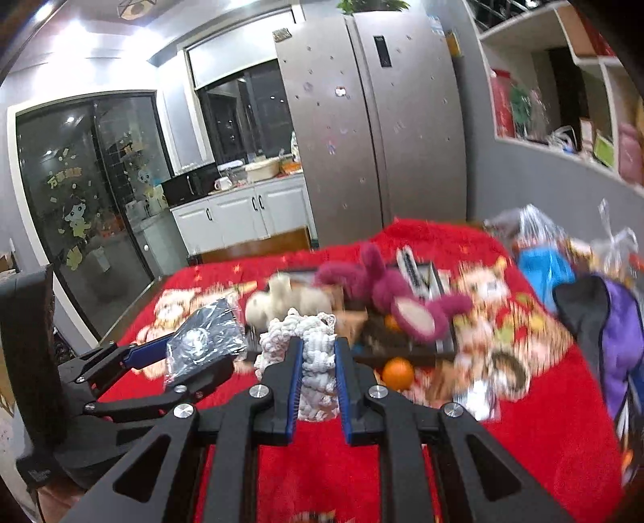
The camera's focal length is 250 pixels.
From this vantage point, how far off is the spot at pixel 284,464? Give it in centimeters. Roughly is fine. 21
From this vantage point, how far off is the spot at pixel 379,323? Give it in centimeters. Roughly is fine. 32
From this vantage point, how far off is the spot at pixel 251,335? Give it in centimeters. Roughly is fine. 38
